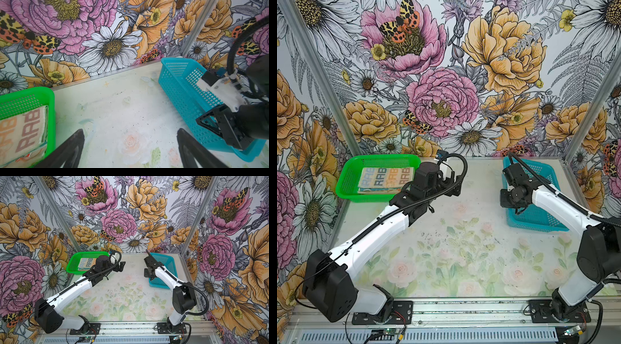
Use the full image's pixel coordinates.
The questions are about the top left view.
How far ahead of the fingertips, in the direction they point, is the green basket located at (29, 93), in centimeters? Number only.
21.3
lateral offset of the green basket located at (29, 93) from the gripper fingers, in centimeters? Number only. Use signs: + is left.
34.5
